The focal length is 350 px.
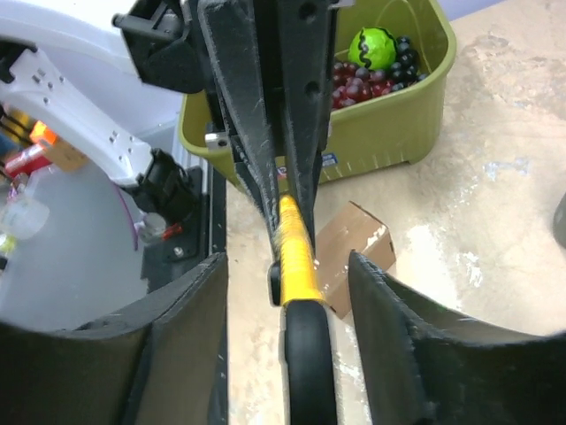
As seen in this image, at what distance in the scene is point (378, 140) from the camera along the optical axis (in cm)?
46.4

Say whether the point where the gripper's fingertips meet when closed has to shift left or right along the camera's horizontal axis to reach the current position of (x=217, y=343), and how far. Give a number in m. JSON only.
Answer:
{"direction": "left", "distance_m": 0.026}

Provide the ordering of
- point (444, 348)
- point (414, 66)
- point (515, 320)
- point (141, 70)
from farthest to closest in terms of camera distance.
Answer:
point (414, 66), point (515, 320), point (141, 70), point (444, 348)

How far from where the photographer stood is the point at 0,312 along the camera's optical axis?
0.70 m

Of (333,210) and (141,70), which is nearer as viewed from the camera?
(141,70)

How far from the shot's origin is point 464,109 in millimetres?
550

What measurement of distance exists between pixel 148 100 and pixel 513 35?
0.73 metres

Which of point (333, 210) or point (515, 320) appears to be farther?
point (333, 210)

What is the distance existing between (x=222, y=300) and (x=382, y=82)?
0.50 meters

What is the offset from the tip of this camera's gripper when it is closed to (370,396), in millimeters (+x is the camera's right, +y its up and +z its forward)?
(27, -38, -42)

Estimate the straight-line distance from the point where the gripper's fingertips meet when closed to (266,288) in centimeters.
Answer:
38.6

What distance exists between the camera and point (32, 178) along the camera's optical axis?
885mm

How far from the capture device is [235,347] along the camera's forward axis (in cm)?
49.5

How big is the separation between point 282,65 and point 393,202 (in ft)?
1.30

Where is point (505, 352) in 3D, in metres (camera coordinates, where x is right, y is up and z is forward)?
(0.028, -0.018, 0.045)

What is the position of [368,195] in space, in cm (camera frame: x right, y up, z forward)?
(12.1, 3.5, 53.7)

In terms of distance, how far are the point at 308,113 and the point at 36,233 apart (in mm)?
861

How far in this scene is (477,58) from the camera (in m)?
0.59

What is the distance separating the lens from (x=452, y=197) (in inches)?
19.17

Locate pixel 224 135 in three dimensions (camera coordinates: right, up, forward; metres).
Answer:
(-0.041, 0.051, 0.214)

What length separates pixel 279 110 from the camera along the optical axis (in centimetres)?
16.6

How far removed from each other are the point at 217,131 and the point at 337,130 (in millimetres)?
250

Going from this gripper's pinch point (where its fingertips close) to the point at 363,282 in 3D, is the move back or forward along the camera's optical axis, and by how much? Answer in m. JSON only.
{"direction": "back", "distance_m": 0.034}

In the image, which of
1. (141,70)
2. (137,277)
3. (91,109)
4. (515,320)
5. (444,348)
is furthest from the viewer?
(137,277)

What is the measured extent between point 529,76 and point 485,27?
146 mm

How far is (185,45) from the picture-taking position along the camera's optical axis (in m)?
0.24

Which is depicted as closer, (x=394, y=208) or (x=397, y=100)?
(x=397, y=100)
